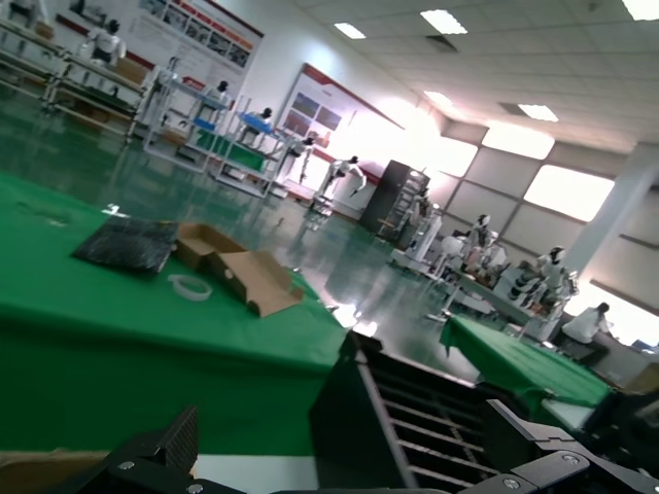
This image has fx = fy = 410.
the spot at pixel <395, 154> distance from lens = 940.1cm
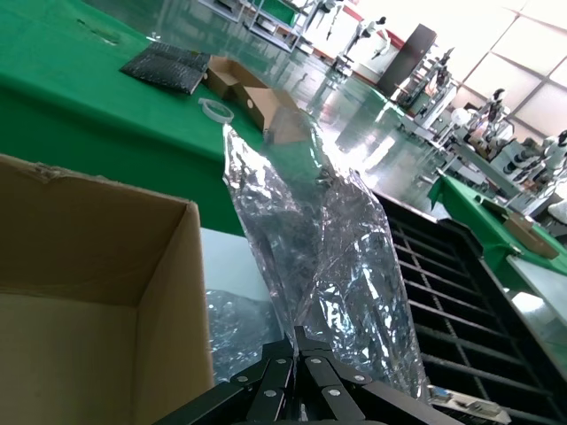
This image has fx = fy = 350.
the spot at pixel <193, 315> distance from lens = 23.3cm
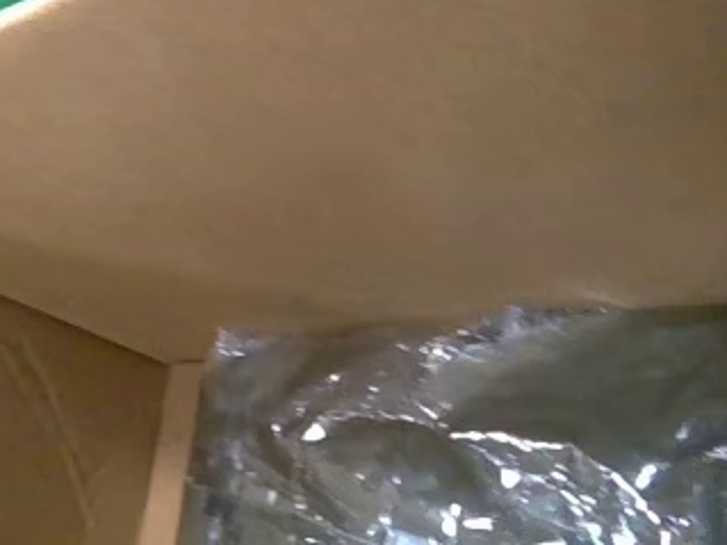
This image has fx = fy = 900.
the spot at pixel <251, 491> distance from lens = 25.9cm
